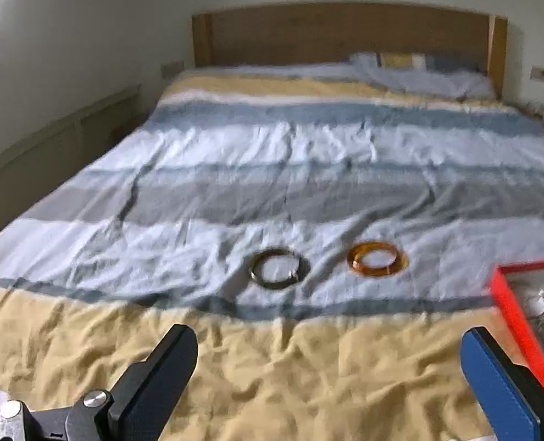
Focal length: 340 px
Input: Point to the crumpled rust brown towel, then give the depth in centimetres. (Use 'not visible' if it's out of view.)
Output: not visible
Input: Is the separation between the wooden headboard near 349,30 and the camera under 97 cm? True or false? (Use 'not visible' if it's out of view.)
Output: false
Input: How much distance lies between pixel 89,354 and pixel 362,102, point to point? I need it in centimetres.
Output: approx. 127 cm
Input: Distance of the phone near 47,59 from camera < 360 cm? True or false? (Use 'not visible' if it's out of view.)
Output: not visible
